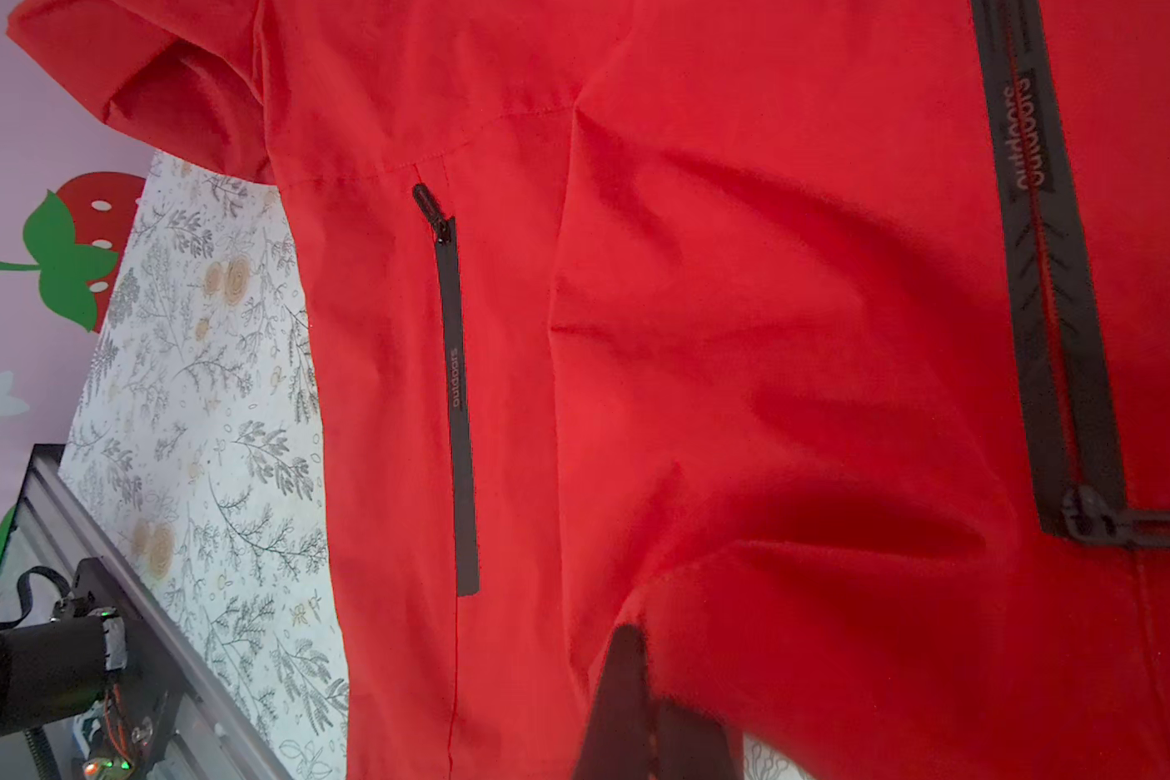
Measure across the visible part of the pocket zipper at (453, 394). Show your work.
Physical span ≈ 16.0 cm
Endpoints: (432, 196), (476, 593)
Apparent span = √((476 − 432)² + (593 − 196)²) = 399 px
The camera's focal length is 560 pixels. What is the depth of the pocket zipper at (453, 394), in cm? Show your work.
Distance = focal length × physical span / apparent span = 560 × 16.0 / 399 = 22.5 cm
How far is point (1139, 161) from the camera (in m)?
0.128
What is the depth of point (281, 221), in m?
0.423
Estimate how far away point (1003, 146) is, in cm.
14.0
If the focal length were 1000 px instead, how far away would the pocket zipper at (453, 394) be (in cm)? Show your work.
Distance = focal length × physical span / apparent span = 1000 × 16.0 / 399 = 40.1 cm
